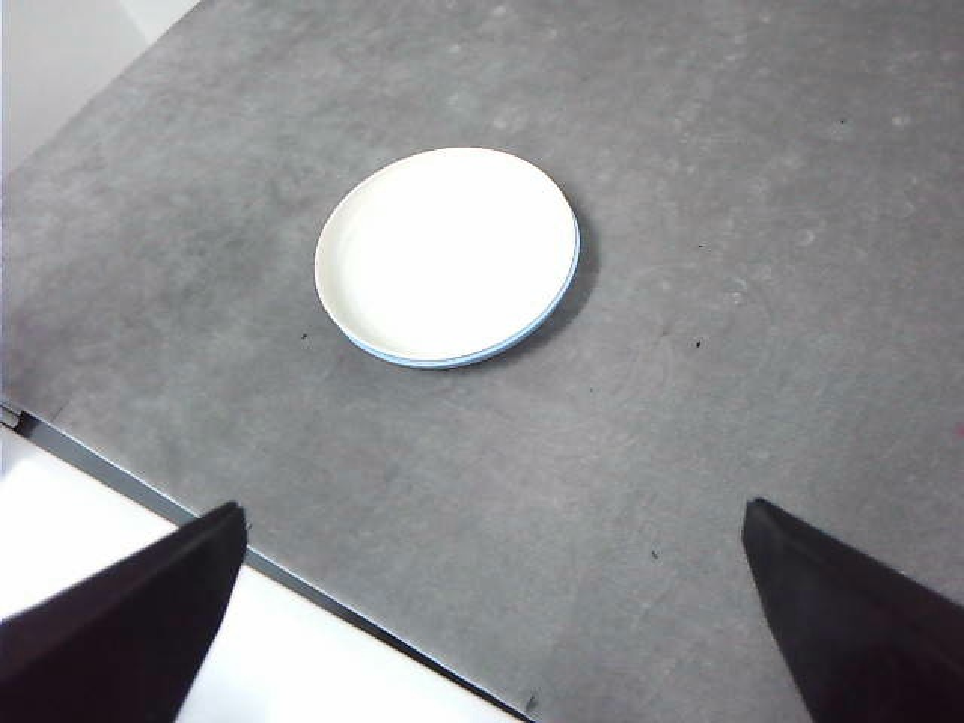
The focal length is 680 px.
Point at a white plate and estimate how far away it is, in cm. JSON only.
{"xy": [445, 249], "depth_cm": 54.2}
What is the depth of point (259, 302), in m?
0.571
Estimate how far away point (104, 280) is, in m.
0.624
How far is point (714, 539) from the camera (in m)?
0.390
